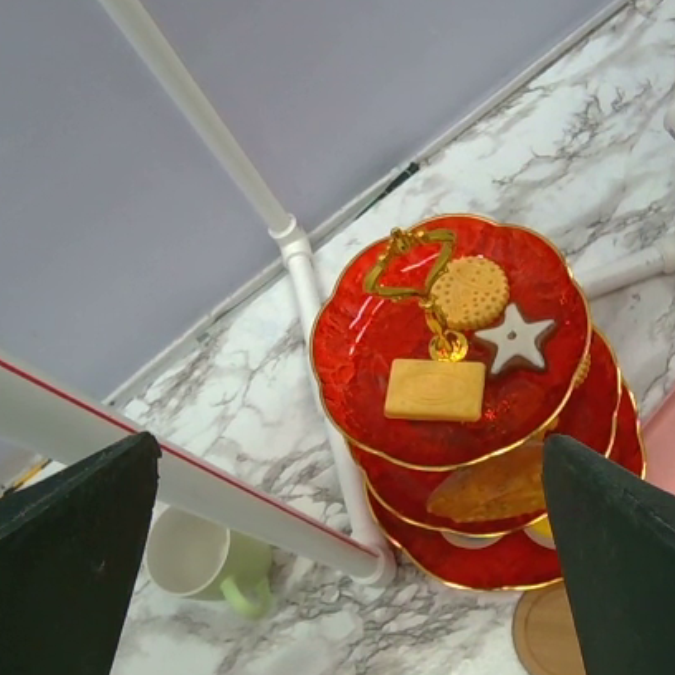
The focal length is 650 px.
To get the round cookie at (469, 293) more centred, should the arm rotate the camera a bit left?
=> no
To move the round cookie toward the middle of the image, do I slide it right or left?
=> left
